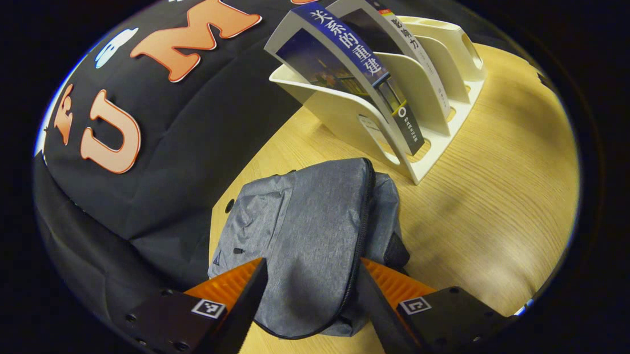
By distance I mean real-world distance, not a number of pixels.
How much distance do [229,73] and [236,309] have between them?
2.013ft

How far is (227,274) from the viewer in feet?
0.328

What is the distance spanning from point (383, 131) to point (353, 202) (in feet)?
0.265

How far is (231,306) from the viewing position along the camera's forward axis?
6.3 centimetres

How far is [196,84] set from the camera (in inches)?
15.44

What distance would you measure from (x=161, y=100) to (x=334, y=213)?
1.932 feet

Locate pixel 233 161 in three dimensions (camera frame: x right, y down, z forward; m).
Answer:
(-0.293, -0.067, 0.610)

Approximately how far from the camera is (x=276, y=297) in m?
0.160

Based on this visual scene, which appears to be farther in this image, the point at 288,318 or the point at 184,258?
the point at 184,258

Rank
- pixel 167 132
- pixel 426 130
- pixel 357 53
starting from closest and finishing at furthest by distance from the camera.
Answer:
pixel 357 53 < pixel 426 130 < pixel 167 132

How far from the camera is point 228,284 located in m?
0.087

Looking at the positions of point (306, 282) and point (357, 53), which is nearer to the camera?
point (357, 53)

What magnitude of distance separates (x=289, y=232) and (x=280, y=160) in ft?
1.041

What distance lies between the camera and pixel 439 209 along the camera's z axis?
175 millimetres

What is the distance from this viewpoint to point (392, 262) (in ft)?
0.466

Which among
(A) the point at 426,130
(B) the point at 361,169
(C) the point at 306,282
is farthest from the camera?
(A) the point at 426,130

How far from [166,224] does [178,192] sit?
203mm

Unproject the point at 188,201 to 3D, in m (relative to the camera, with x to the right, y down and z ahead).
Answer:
(-0.488, 0.101, 0.580)

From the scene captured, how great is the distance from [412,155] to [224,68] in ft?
1.836

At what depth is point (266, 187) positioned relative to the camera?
1.195 ft

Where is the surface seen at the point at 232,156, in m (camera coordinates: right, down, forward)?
(-0.290, -0.087, 0.597)

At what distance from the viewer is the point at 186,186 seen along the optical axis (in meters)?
0.549

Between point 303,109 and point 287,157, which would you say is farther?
point 303,109
